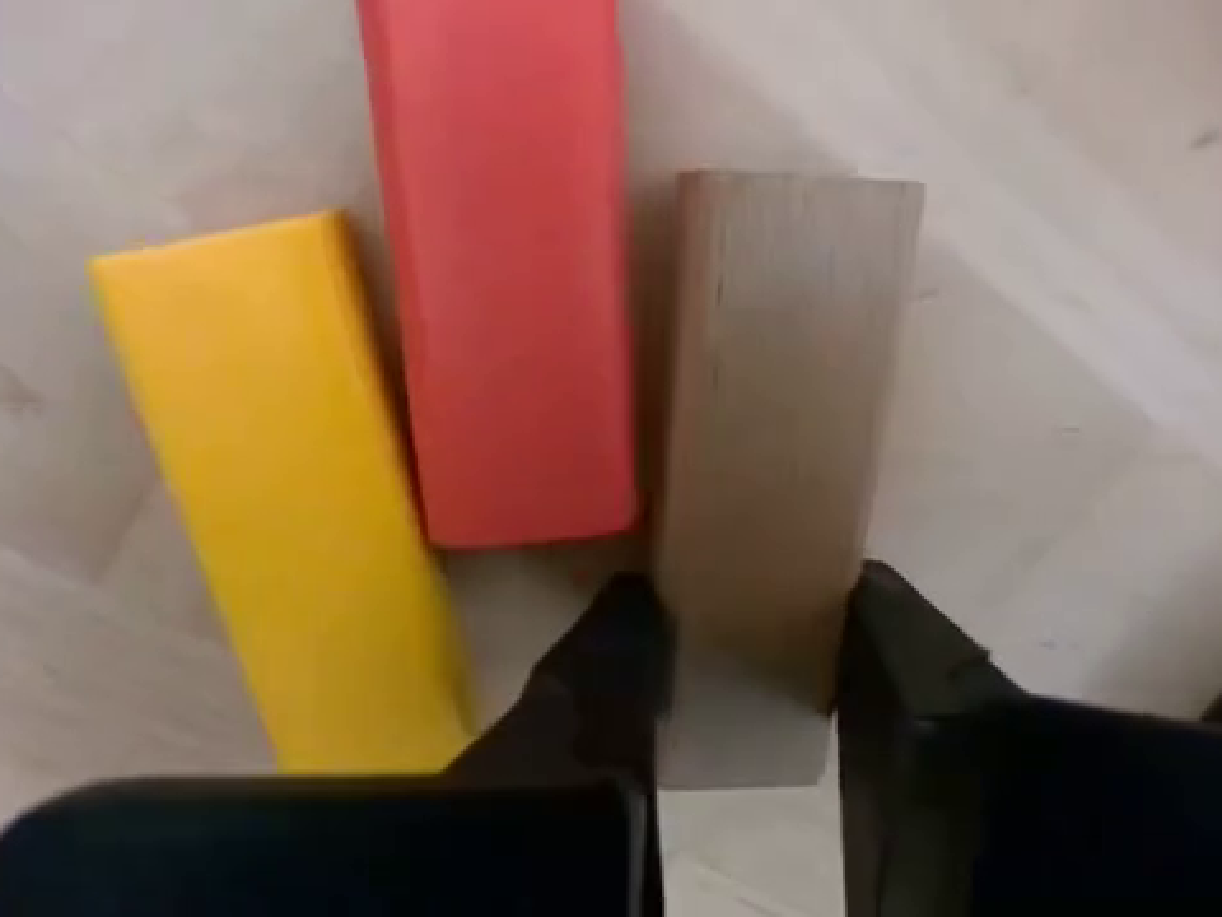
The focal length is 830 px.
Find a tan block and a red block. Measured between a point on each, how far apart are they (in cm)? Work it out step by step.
Tan block: pixel (775, 459), depth ~ 9.0 cm
Red block: pixel (500, 255), depth ~ 8.0 cm
Gap in the image plane ~ 3.5 cm
Depth gap = 9.0 - 8.0 = 1.0 cm
Straight-line distance = sqrt(gap in the image plane**2 + depth gap**2) = sqrt(3.5**2 + 1.0**2) = 3.6 cm
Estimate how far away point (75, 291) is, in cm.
8.9
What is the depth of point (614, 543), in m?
0.11
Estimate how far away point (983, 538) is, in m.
0.11
